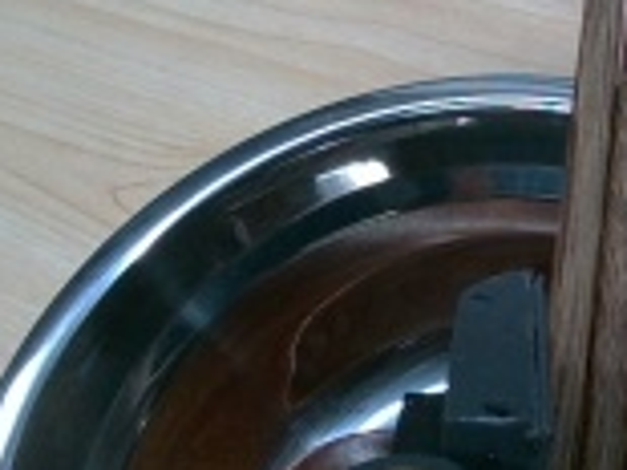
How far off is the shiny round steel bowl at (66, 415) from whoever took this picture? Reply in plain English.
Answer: The shiny round steel bowl at (66, 415) appears at a camera distance of 135 millimetres.
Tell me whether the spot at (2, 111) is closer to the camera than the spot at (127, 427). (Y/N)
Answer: N.
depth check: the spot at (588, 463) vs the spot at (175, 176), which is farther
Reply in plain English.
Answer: When the spot at (588, 463) and the spot at (175, 176) are compared by camera distance, the farther is the spot at (175, 176).
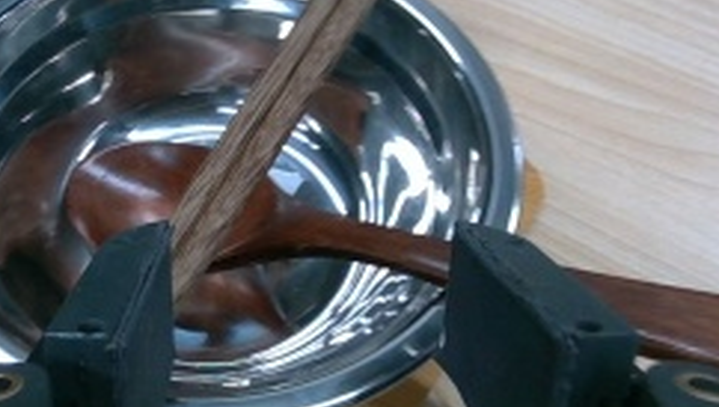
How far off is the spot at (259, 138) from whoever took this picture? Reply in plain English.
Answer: The spot at (259, 138) appears at a camera distance of 120 millimetres.
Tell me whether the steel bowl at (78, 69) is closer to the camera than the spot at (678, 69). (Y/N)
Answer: Y.
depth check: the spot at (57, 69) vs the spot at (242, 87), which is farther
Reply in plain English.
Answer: When the spot at (57, 69) and the spot at (242, 87) are compared by camera distance, the farther is the spot at (242, 87).
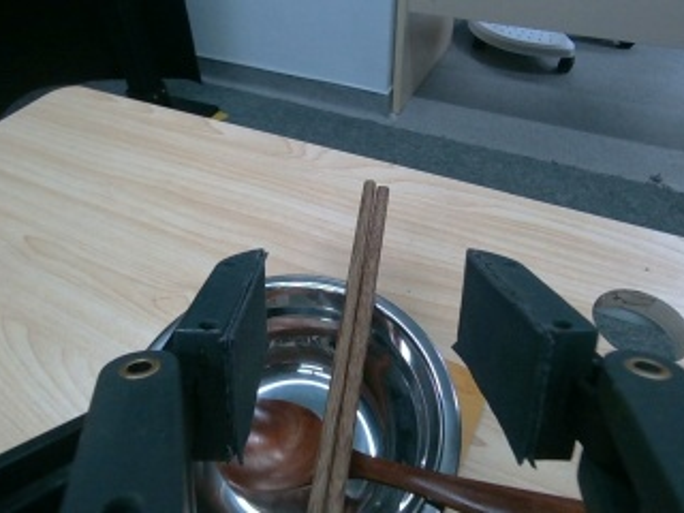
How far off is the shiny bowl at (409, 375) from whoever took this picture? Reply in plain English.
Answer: The shiny bowl at (409, 375) appears at a camera distance of 201 millimetres.
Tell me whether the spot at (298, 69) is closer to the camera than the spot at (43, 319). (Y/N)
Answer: N.
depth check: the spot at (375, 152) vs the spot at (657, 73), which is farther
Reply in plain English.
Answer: When the spot at (375, 152) and the spot at (657, 73) are compared by camera distance, the farther is the spot at (657, 73).
